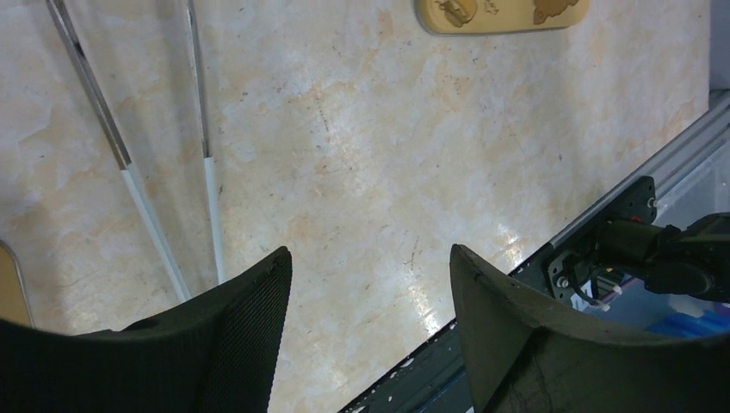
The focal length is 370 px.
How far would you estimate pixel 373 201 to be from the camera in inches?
11.85

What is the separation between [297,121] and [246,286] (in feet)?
0.58

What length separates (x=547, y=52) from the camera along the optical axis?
346 mm

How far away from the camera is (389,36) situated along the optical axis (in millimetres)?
272

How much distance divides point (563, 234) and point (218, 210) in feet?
1.22

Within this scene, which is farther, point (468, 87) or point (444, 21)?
point (468, 87)

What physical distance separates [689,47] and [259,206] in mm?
540

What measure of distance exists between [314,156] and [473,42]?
164 mm

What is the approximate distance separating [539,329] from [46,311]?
0.889ft

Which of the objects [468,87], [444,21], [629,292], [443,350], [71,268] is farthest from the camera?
[629,292]

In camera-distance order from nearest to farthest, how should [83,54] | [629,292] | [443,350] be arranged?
[83,54], [443,350], [629,292]

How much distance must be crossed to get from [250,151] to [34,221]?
4.90 inches

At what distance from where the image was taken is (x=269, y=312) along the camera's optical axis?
0.379 feet

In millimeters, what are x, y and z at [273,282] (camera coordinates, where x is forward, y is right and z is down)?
(119, -31, 24)

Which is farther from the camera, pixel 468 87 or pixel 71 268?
pixel 468 87

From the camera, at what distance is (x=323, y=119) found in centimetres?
26.5

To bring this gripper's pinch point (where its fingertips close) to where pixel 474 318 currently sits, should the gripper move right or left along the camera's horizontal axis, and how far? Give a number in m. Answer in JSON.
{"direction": "right", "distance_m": 0.032}

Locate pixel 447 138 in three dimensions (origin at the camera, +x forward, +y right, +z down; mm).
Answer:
(318, 65, -58)

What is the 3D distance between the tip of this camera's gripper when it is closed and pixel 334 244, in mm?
149

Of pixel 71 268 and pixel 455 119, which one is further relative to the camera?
pixel 455 119

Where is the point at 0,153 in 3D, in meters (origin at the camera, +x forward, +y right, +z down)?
(0.192, -0.193, -0.028)

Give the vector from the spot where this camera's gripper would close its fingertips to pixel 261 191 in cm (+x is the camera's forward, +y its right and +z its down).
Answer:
(10.9, -7.6, -3.0)

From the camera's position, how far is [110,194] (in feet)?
0.72

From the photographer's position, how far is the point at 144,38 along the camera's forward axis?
0.678 feet

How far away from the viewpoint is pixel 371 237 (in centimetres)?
30.9

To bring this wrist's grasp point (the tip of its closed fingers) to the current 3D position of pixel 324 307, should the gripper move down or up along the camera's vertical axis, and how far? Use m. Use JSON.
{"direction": "down", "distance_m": 0.064}

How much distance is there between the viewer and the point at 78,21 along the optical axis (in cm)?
19.3
